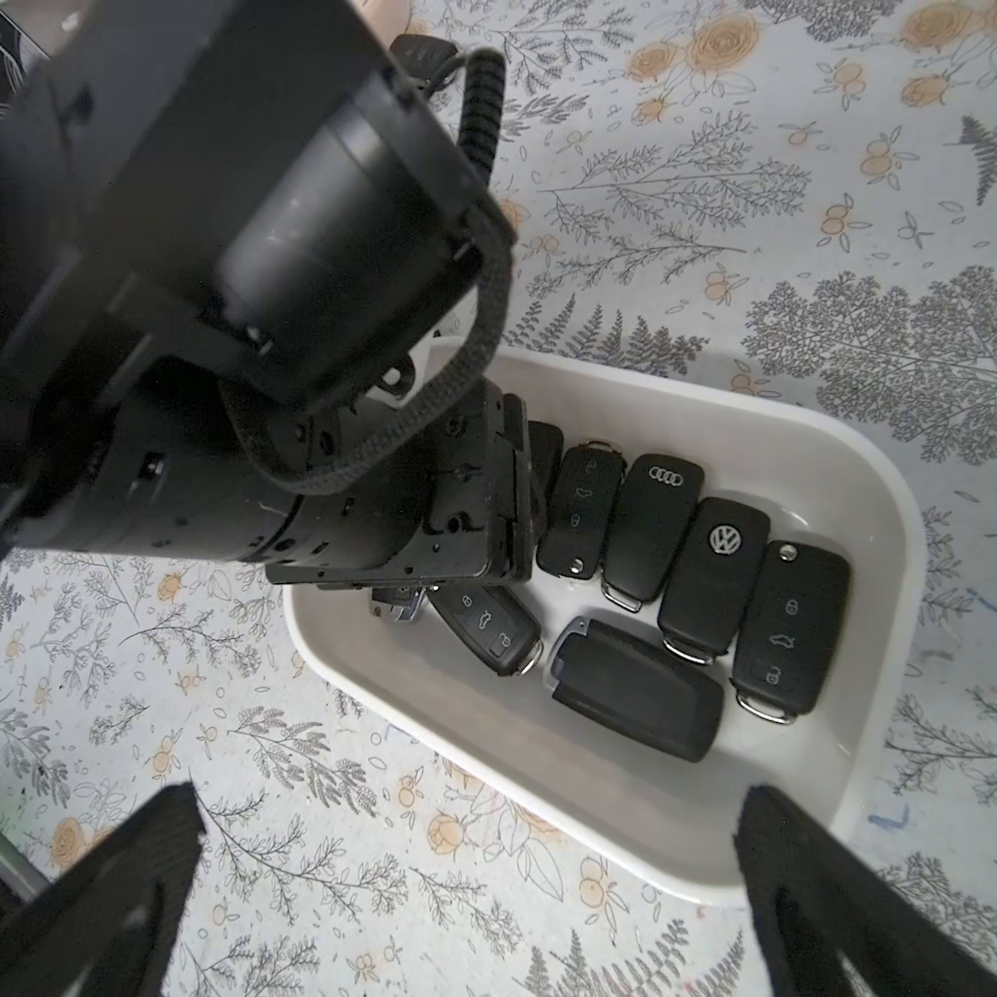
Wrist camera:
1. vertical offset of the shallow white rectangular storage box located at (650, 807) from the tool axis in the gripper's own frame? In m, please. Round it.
0.12 m down.
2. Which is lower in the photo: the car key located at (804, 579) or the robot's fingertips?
The robot's fingertips.
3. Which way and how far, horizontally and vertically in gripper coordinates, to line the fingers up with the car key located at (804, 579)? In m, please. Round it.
0.14 m right and 0.04 m down.
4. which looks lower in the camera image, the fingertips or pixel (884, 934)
Pixel (884, 934).
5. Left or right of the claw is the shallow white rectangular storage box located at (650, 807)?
Right.
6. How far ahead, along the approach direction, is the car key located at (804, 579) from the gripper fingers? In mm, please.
132 mm.
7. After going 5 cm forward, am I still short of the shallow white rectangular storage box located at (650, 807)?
Yes.
